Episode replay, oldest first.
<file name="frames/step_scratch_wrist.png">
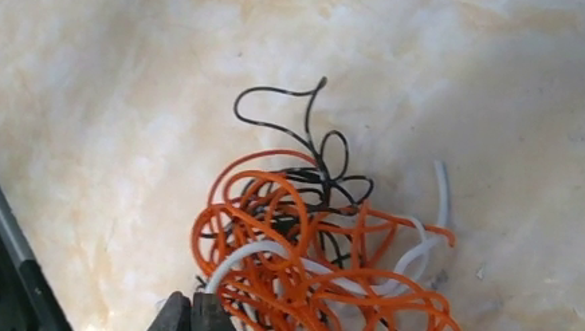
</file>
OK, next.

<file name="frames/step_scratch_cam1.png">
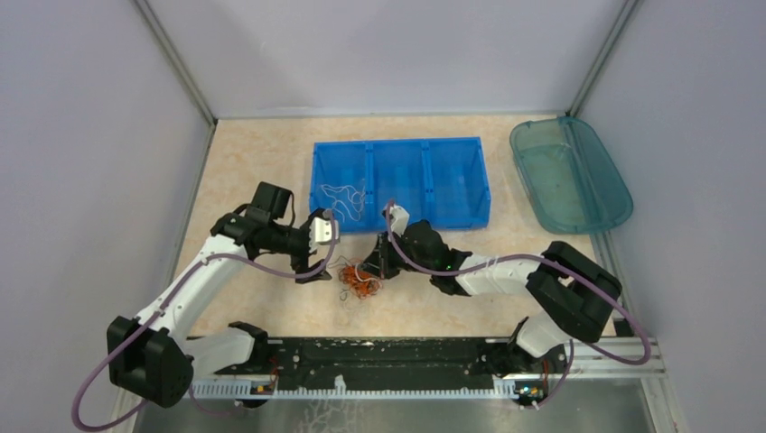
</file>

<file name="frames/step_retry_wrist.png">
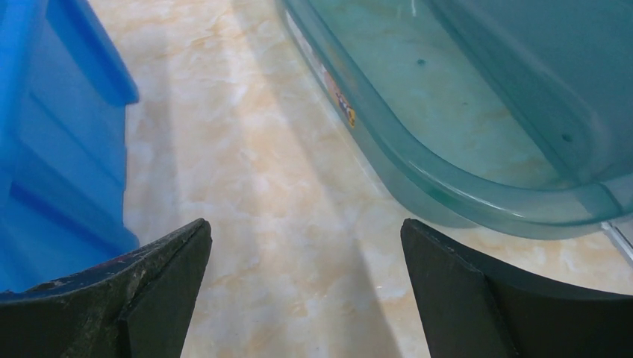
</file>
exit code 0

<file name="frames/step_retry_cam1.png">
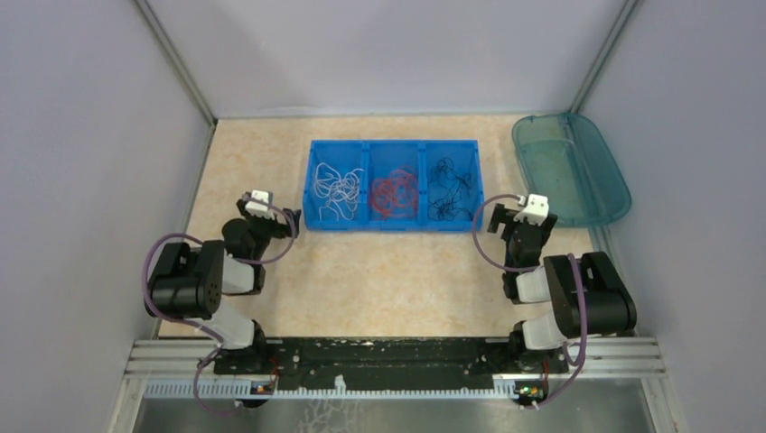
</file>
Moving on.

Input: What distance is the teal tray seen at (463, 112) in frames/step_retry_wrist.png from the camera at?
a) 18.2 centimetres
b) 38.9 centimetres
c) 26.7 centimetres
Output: c
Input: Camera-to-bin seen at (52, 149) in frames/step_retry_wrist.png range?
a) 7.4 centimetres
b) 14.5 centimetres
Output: b
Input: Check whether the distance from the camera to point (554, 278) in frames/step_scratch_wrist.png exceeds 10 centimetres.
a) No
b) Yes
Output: b
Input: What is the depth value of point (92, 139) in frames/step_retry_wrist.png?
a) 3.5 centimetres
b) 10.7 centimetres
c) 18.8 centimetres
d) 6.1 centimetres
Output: c
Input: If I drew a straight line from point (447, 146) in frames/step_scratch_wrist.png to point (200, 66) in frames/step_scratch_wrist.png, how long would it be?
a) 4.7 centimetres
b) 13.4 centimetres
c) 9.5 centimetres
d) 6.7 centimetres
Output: b
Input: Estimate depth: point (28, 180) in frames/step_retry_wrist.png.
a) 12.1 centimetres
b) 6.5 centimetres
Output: a
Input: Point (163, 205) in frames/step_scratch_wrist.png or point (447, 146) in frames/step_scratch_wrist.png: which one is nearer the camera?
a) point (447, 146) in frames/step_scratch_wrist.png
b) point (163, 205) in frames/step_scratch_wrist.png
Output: a
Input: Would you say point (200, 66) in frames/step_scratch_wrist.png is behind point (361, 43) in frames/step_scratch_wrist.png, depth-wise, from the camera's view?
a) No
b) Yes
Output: b
